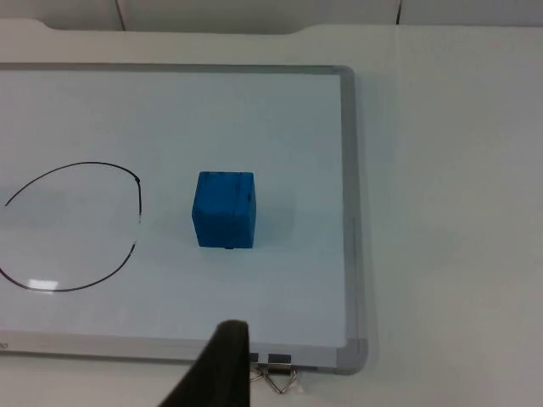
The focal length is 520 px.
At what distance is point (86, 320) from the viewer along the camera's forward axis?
1.412ft

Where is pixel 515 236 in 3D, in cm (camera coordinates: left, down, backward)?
(-22.0, 1.7, -46.9)

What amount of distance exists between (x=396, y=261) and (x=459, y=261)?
5.4 cm

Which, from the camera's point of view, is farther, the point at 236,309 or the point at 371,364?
the point at 236,309

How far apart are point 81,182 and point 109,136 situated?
7.2 cm

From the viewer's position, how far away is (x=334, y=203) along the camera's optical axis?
1.637 ft

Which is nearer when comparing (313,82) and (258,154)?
(258,154)

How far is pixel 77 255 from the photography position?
473 millimetres

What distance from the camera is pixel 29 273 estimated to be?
46.4cm

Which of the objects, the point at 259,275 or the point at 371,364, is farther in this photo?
the point at 259,275

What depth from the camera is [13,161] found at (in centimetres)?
55.8

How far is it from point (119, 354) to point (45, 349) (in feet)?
0.198

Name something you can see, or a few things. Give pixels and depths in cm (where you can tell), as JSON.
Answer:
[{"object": "hand-drawn black ring", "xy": [76, 228]}, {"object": "blue cube", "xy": [225, 209], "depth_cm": 43.1}]

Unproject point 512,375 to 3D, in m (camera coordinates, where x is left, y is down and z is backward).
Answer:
(-0.181, 0.117, -0.389)

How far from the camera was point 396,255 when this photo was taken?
0.463 metres

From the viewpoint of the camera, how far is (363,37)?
2.250 feet

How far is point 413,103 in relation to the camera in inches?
23.47

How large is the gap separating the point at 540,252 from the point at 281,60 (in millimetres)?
381
